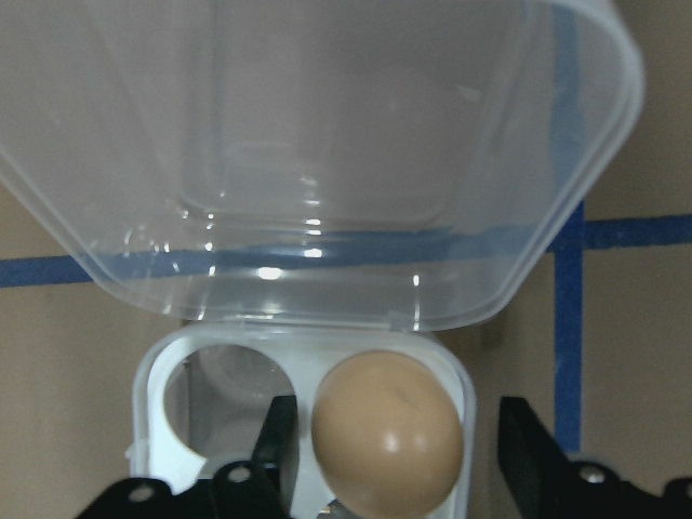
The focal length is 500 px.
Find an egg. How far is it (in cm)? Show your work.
Location: (387, 435)
Edge pixels: (311, 435), (462, 435)
Span in the image = 462 - 311 = 151 px
Actual span ~ 4.1 cm
Depth = focal length * actual span / span in the image = 500 * 4.1 / 151 = 13.6 cm
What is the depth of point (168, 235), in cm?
17.5
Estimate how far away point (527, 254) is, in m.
0.175
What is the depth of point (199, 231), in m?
0.175
